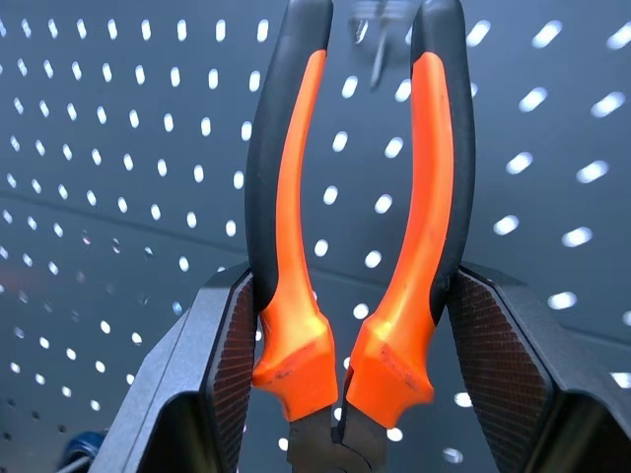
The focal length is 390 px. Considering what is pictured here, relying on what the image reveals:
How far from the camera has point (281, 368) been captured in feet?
0.274

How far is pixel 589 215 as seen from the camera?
13.6 centimetres

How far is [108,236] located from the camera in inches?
7.93

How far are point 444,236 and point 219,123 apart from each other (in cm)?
12.6

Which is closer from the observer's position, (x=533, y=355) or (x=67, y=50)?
(x=533, y=355)

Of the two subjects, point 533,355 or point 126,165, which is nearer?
point 533,355

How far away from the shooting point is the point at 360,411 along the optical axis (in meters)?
0.086

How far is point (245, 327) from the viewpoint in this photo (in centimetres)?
8.0

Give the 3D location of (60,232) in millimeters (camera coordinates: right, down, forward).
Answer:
(-137, -2, 213)

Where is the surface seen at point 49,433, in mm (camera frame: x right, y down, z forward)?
(-149, 114, 222)

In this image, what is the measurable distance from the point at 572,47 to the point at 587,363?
0.122 m

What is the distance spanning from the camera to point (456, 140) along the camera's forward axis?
82 mm

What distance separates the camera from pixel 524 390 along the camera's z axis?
0.210ft

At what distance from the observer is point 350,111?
157 mm

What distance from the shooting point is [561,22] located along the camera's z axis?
135 millimetres

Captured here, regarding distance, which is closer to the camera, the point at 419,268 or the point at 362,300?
the point at 419,268

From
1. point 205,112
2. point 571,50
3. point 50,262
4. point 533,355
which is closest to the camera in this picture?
point 533,355

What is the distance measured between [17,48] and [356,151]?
19.7 centimetres

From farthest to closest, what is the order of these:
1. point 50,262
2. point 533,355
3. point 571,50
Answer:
point 50,262 → point 571,50 → point 533,355

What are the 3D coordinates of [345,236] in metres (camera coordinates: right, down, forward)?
(0.015, 0.001, 0.164)

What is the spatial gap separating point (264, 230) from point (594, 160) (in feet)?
0.403

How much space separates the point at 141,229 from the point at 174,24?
0.321 feet
